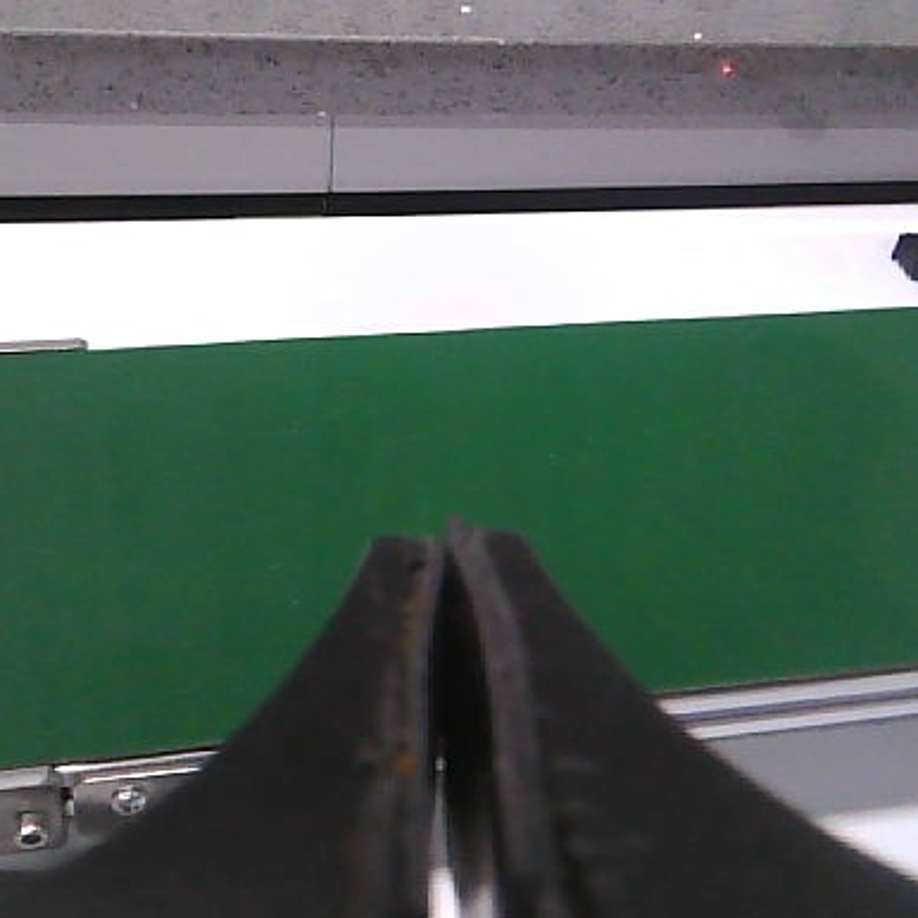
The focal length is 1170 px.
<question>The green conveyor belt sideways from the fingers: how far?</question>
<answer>Left by 103mm.</answer>
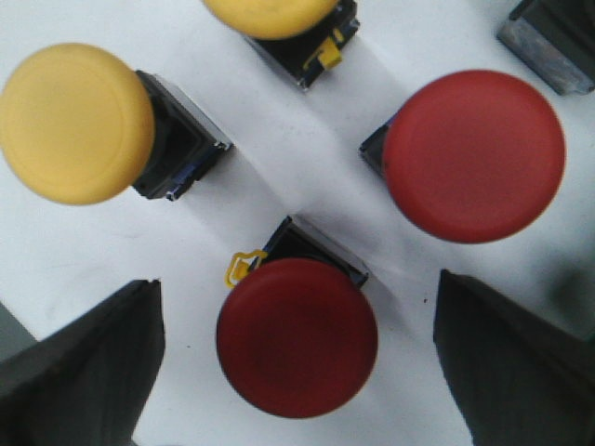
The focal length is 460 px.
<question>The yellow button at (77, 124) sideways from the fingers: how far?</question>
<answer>Left by 50mm.</answer>
